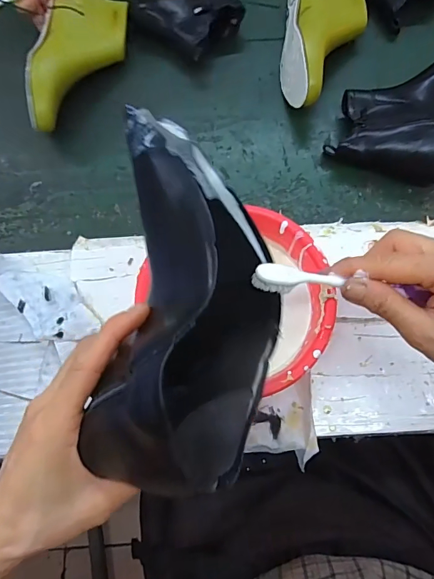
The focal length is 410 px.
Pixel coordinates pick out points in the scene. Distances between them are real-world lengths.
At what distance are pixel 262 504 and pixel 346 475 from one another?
0.341 ft

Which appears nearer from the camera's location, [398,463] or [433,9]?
[398,463]

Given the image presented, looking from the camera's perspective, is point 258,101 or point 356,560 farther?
point 258,101

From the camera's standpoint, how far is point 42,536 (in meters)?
0.24

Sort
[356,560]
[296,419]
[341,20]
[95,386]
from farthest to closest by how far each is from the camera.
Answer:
[341,20] → [296,419] → [356,560] → [95,386]

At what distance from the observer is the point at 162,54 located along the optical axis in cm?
62.1

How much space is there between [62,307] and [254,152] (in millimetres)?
322

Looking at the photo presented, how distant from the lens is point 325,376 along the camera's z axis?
17.46 inches

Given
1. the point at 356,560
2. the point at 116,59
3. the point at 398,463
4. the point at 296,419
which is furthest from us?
the point at 116,59

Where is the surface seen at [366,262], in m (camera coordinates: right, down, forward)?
(0.103, -0.019, 0.275)

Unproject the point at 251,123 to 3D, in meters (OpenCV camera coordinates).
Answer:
(0.050, -0.235, 0.580)

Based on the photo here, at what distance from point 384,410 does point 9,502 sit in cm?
35.7

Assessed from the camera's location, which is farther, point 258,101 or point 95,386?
point 258,101

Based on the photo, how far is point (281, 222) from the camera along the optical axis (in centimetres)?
41.6

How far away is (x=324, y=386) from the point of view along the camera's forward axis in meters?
0.44

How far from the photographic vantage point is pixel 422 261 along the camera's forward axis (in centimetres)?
25.2

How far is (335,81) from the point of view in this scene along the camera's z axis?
1.944 feet

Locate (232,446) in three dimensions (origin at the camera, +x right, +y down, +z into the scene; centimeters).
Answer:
(1.0, 9.6, 24.6)

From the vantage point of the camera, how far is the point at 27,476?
23.7 cm

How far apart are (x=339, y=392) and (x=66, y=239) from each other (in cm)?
39.4

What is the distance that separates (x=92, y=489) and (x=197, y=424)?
0.07 m

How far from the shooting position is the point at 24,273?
48.8cm

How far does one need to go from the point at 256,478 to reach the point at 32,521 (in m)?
0.31
